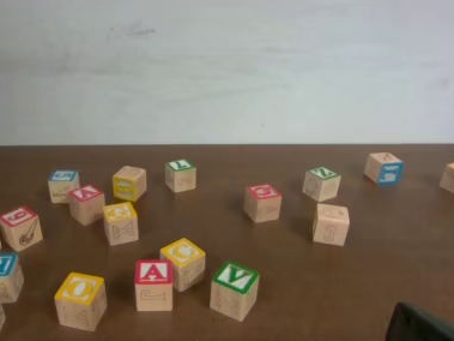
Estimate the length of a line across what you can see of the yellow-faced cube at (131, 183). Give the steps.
Actual size ≈ 4.0 cm
Edges: (114, 183), (146, 183)
Apparent size = 146 - 114 = 32 px
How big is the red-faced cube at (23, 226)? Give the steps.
Actual size ≈ 3.7 cm
Edges: (4, 235), (39, 220)
Apparent size = √((39 - 4)² + (235 - 220)²) = 38 px
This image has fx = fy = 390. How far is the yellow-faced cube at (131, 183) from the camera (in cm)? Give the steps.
Distance from the camera = focal length × actual size / apparent size = 390 × 4.0 / 32 = 48.8 cm
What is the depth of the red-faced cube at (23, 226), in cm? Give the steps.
Distance from the camera = focal length × actual size / apparent size = 390 × 3.7 / 38 = 38.0 cm
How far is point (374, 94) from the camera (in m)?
0.58
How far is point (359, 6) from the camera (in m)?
0.52
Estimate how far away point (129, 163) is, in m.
0.57
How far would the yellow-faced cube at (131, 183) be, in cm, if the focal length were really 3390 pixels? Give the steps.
Distance from the camera = focal length × actual size / apparent size = 3390 × 4.0 / 32 = 423.8 cm
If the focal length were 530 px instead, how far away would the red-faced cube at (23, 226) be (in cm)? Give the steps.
Distance from the camera = focal length × actual size / apparent size = 530 × 3.7 / 38 = 51.6 cm
